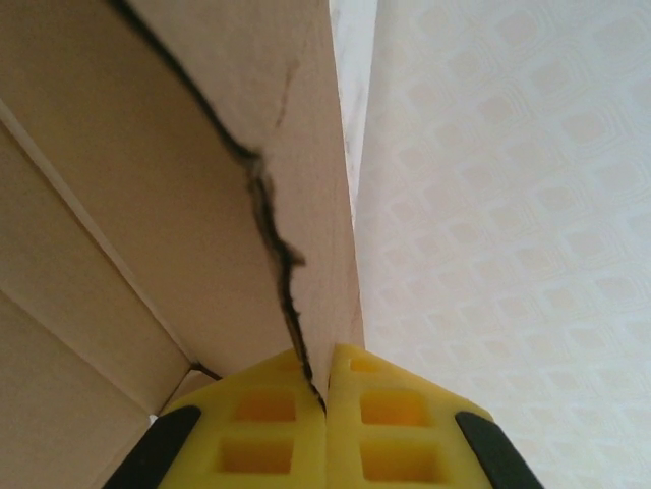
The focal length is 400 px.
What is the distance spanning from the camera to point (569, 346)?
40.1 centimetres

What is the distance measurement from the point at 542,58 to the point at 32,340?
39.4 centimetres

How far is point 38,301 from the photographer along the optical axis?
0.645 ft

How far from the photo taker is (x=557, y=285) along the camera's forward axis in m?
0.381

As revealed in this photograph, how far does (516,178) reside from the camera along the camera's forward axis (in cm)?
36.4

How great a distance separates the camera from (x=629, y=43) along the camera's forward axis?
28.0cm

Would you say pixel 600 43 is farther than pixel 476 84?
No

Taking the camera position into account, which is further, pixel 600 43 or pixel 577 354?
pixel 577 354

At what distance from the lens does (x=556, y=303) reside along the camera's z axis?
389 mm

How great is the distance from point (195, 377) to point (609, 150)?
14.49 inches

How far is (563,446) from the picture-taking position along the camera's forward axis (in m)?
0.458

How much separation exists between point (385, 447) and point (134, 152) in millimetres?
153

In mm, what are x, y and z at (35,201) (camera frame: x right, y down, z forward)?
(-132, -19, 180)

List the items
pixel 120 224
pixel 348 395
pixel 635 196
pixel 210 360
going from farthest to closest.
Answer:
pixel 635 196 → pixel 210 360 → pixel 120 224 → pixel 348 395

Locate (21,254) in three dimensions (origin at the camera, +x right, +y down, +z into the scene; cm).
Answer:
(-14.1, 0.5, 18.3)

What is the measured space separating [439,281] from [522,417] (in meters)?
0.195

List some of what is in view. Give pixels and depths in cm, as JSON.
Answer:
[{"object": "paper box", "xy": [153, 153], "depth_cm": 16.2}]

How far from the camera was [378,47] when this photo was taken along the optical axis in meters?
0.383
